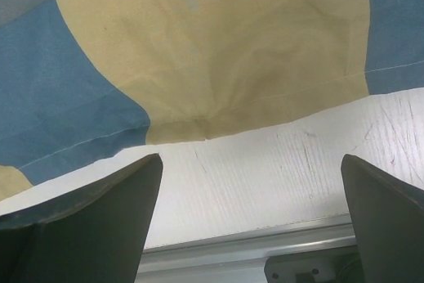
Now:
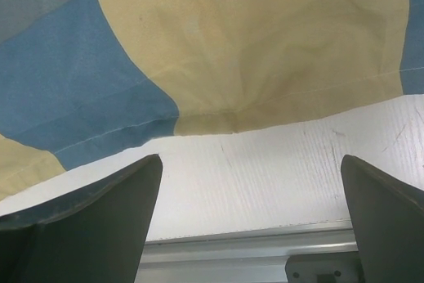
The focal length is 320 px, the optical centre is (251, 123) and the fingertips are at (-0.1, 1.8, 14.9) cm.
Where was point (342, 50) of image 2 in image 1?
[309, 54]
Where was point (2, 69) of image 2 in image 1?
out of view
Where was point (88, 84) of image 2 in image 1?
[53, 96]
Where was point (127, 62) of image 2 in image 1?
[93, 72]
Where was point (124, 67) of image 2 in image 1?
[91, 77]
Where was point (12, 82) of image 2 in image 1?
out of view
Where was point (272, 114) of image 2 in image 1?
[244, 119]
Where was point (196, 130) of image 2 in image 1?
[168, 138]
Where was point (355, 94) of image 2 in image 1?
[324, 96]
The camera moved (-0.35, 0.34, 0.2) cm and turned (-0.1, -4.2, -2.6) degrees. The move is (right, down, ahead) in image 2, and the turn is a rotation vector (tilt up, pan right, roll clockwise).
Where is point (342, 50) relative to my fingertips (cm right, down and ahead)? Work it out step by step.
Same point in image 1: (309, 54)
Lens distortion: small
Corrected for the turn = (309, 54) rotated by (0.1, 4.2, 2.6) degrees = (337, 56)
Disparity in y = 56 − 50 = 6 px, too small to triangulate
Depth ≈ 23.2 cm
Right of the camera = (x − centre x) × depth ÷ focal length = (342 − 251) × 23.2 ÷ 320 = 6.6 cm
Down from the camera = (y − centre y) × depth ÷ focal length = (50 − 123) × 23.2 ÷ 320 = -5.3 cm
Offset = (right, down, depth) − fingertips = (6.6, -5.3, 23.2) − (-0.1, 1.8, 14.9) = (6.7, -7.1, 8.3) cm
Between the fingers? no
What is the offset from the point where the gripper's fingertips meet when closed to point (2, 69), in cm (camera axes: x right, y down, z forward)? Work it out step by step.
Same point in image 1: out of view, so can't triangulate
Depth ≈ 28.4 cm
Right of the camera ≈ -22.5 cm
Down from the camera ≈ -4.9 cm
Offset = (right, down, depth) − fingertips = (-22.5, -4.9, 28.4) − (-0.1, 1.8, 14.9) = (-22.4, -6.7, 13.5) cm
Between the fingers? no
